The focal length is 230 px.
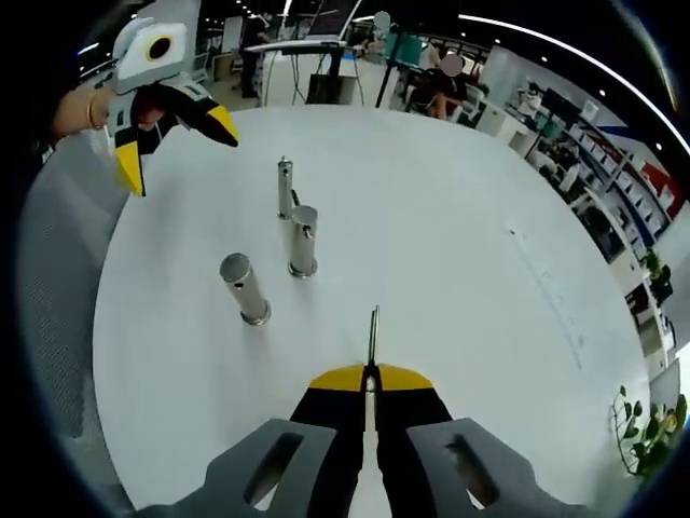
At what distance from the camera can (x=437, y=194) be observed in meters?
0.32

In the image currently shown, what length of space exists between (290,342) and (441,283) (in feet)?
0.51

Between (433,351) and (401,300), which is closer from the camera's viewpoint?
(433,351)

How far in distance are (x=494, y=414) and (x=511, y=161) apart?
75.5cm

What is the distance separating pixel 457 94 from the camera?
173.2 centimetres

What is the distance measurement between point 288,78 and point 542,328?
207.9 cm

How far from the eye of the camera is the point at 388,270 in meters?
0.22

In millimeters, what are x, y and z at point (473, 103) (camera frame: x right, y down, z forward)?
(1754, -2458, 2528)

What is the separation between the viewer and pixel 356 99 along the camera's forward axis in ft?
5.55

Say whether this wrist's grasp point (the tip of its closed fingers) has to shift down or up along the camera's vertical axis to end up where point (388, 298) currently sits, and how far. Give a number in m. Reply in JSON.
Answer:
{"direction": "up", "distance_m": 0.031}

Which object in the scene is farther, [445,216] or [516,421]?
[445,216]

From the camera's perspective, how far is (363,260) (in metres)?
0.22

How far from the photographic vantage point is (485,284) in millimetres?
234

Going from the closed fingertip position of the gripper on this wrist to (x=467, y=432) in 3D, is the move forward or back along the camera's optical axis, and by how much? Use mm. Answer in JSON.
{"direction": "back", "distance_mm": 79}

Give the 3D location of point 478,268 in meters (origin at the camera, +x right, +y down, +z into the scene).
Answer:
(0.141, 0.006, 0.246)

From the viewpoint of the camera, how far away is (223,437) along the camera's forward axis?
0.10 meters

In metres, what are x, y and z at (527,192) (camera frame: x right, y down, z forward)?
(0.440, -0.185, 0.456)

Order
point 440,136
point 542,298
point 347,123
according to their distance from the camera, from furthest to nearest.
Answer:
1. point 440,136
2. point 347,123
3. point 542,298

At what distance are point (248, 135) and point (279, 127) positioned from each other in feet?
0.21

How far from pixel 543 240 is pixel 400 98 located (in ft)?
7.73

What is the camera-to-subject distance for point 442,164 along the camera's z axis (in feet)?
1.27

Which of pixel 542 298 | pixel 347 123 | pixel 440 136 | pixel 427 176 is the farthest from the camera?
pixel 440 136

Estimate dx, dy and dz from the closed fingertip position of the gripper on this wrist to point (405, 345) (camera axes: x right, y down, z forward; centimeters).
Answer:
(3.4, 0.6, 5.1)

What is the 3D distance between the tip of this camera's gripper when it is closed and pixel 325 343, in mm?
49

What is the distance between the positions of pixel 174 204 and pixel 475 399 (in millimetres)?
388

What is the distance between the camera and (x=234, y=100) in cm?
224.5
